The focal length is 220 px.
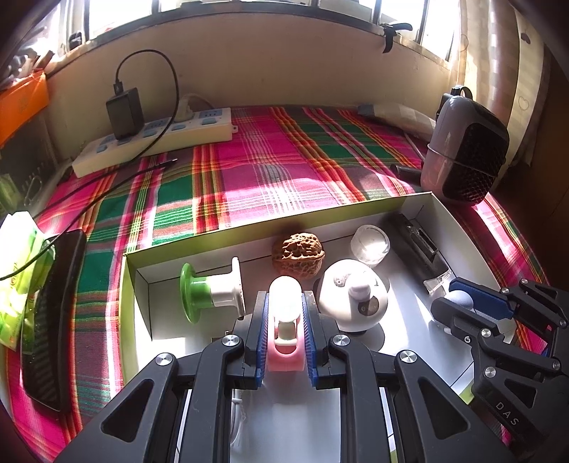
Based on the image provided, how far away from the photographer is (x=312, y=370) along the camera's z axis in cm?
6.9

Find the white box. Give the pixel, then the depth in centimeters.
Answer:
(249, 233), 12.6 centimeters

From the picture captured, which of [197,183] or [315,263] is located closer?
[315,263]

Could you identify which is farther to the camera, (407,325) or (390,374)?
(407,325)

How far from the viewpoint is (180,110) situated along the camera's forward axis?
23.7 centimetres

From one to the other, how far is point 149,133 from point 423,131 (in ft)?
1.492

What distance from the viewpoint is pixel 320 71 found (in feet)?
1.053

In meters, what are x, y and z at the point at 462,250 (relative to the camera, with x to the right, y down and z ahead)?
(0.150, 0.007, 0.139)

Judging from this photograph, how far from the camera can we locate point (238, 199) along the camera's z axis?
0.184m

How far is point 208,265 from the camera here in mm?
133

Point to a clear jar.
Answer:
(370, 245)

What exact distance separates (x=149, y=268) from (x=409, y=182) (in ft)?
0.909

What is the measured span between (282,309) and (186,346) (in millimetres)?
61

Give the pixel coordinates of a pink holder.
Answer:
(285, 353)

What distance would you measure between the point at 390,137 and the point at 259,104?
24.8cm

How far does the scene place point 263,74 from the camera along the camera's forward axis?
30.7 centimetres

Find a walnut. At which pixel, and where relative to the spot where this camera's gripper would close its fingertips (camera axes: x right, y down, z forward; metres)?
(298, 257), offset (0.008, -0.026, -0.009)

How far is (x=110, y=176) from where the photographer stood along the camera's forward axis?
0.675ft

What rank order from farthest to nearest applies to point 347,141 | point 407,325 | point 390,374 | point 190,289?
point 347,141, point 407,325, point 190,289, point 390,374

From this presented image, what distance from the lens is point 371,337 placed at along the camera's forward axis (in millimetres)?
119

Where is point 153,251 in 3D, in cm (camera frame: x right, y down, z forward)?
(-7.4, 0.5, 10.8)
